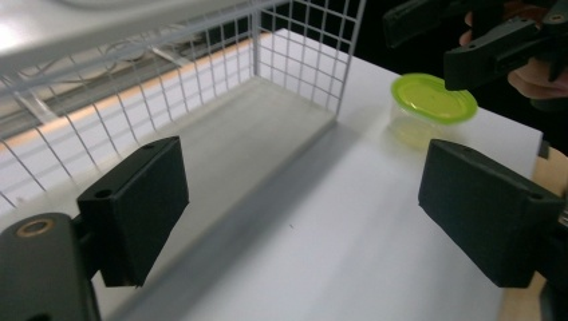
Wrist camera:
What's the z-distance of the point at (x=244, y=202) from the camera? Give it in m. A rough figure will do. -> Roughly 0.30 meters.
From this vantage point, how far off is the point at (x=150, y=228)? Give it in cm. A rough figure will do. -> It's 8 centimeters away.
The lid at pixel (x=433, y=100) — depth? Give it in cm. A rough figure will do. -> Its depth is about 37 centimeters.
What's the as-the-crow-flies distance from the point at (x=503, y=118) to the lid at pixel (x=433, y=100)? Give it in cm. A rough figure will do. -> About 17 centimeters.
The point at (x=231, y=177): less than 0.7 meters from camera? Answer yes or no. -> Yes
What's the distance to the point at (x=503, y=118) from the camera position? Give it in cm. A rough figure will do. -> Roughly 45 centimeters from the viewpoint.
